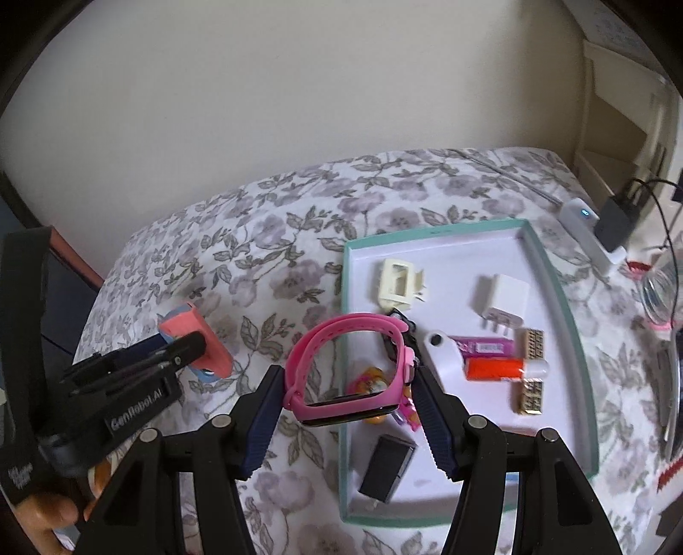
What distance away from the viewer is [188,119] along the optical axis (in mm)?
405

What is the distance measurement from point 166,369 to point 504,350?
25.6cm

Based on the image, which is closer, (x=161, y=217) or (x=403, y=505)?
(x=403, y=505)

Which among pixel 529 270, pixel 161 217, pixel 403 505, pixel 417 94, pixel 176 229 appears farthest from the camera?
pixel 161 217

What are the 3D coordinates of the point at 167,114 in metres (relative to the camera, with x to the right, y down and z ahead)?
(-0.413, -0.432, 0.384)

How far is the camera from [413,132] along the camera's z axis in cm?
41.4

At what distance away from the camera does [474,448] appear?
2.64 inches

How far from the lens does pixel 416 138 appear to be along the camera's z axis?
0.421m

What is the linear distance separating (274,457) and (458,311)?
0.244 metres

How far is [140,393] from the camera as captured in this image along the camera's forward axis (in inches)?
3.24

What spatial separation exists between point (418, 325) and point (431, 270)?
7.0 centimetres

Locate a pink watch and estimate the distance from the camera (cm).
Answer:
[350, 369], 25.8 cm

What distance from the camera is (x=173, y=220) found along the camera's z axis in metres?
0.602

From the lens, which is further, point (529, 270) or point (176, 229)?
point (176, 229)

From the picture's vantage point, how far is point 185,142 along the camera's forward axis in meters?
0.455

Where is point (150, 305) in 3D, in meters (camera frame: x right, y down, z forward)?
(-0.400, 0.009, 0.427)

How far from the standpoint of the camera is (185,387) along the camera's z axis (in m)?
0.301

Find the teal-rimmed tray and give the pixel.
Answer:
[574,342]

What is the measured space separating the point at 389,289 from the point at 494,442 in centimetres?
20.2
